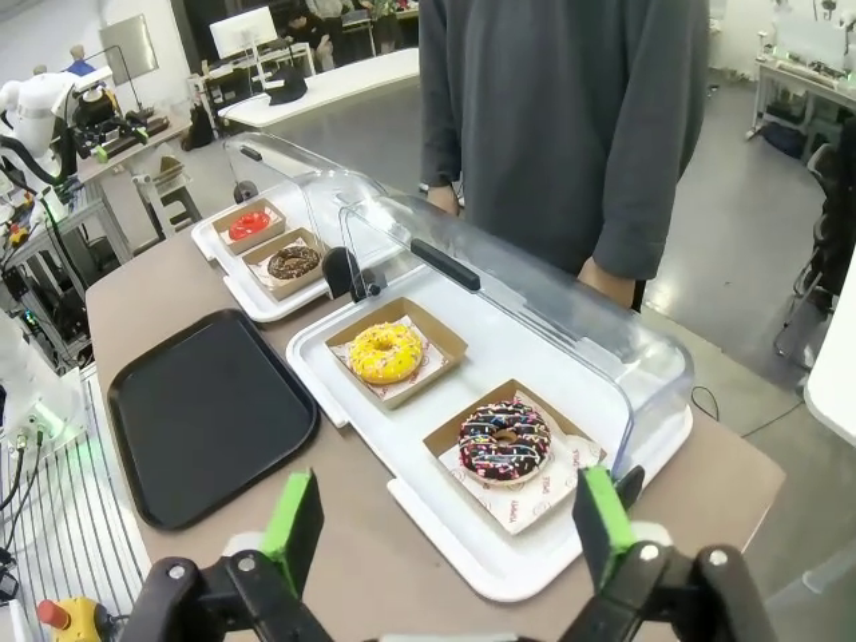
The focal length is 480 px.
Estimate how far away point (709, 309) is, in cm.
170.8
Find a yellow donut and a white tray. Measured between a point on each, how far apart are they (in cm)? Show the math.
Yellow donut: at (388, 348), depth ≈ 60.8 cm
White tray: at (506, 567), depth ≈ 39.8 cm
Gap in the image plane ≈ 22.8 cm
Depth gap = 60.8 − 39.8 = 21.0 cm
Total distance = √(gap in the image plane² + depth gap²) = √(22.8² + 21.0²) = 31.0 cm
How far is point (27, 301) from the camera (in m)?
1.650
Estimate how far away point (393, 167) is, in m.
2.951
